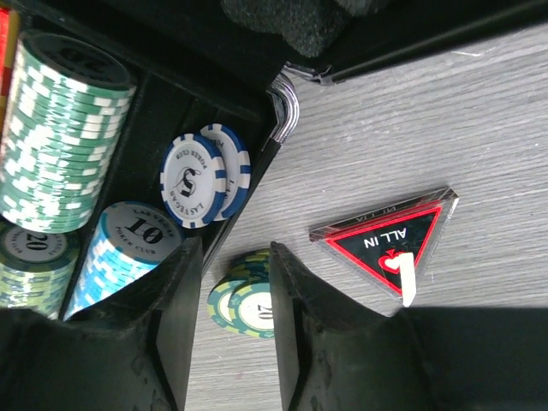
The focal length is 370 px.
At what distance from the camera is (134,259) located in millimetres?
145

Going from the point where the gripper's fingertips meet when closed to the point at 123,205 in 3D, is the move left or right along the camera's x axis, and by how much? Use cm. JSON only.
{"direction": "left", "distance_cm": 5.3}

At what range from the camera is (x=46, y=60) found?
0.360ft

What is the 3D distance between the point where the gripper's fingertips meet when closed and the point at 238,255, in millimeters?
56

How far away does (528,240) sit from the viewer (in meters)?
0.197

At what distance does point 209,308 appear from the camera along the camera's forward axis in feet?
0.646

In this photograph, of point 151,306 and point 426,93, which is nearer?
point 151,306

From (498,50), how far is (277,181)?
103 millimetres

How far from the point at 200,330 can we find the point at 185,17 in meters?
0.187

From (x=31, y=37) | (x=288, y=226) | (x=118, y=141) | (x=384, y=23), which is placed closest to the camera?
(x=384, y=23)

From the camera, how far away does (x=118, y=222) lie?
0.510 feet

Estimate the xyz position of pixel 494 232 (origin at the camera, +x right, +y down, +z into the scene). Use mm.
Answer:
(110, 14, 195)

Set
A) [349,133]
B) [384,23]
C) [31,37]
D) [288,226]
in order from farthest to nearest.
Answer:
[288,226] > [349,133] > [31,37] > [384,23]

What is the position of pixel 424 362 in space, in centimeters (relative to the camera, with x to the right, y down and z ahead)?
(1.3, 1.4, 3.4)

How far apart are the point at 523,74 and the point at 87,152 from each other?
0.173 metres

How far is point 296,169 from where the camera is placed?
178mm

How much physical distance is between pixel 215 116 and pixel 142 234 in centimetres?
6.0

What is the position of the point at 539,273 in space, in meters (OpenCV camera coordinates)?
(0.140, 0.036, 0.208)

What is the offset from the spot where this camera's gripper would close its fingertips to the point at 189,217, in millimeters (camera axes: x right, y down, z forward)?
(-18, -13, 1)

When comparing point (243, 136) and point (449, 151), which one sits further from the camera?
point (449, 151)

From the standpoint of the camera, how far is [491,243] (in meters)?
0.198

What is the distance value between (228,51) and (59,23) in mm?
52

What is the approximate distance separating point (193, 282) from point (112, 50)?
0.081 m

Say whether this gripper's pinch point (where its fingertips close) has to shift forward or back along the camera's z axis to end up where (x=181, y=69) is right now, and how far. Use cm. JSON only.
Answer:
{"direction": "back", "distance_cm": 3.3}

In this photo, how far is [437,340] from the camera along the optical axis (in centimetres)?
3.4

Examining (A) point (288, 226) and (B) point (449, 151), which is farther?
(A) point (288, 226)

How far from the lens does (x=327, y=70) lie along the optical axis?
0.098 metres
